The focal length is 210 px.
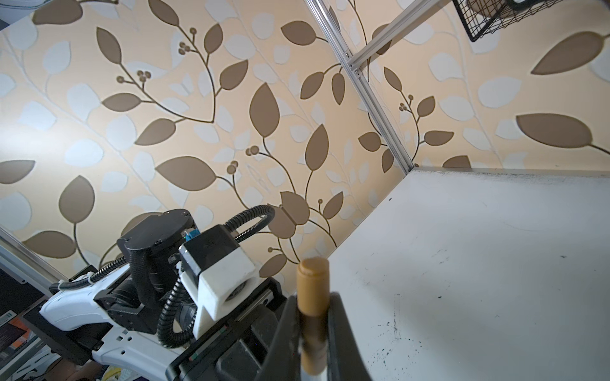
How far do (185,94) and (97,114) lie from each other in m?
0.214

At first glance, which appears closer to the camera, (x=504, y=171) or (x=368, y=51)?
(x=504, y=171)

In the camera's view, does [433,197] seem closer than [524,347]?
No

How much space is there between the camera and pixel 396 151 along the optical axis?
0.829 m

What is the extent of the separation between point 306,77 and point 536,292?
0.724m

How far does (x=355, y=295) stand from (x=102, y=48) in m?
0.865

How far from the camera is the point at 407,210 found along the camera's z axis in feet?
2.110

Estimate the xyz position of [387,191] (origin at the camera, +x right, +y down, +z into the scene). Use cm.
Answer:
(29.9, 2.3, 86.4)

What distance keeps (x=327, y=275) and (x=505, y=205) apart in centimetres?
55.5

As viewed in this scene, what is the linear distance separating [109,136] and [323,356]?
75.8cm

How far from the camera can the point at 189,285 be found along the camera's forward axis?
0.148 metres

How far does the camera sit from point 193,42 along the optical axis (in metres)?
0.605

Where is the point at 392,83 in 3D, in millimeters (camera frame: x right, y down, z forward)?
(248, -298, 665)

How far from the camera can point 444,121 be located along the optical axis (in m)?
0.605

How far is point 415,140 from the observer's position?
74.4cm

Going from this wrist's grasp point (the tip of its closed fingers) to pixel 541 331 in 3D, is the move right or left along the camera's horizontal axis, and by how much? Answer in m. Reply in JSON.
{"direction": "right", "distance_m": 0.307}

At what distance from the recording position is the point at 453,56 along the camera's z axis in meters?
0.482

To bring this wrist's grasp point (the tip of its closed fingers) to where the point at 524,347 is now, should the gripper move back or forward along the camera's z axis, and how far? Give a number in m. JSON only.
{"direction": "forward", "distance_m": 0.190}

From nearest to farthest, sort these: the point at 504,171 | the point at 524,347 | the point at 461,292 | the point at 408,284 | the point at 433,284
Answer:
the point at 524,347 < the point at 461,292 < the point at 433,284 < the point at 408,284 < the point at 504,171

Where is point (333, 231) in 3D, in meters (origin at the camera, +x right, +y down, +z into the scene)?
(0.076, 0.162, 0.801)

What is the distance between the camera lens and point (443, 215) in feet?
1.783

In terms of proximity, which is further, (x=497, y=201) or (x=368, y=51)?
(x=368, y=51)

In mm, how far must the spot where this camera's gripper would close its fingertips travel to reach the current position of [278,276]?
711

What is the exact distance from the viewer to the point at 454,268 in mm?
423

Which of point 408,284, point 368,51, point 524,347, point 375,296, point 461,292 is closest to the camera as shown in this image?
point 524,347

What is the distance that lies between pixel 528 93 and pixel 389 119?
400mm

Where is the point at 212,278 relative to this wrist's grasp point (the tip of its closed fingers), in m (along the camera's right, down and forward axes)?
(-0.059, 0.002, 0.033)
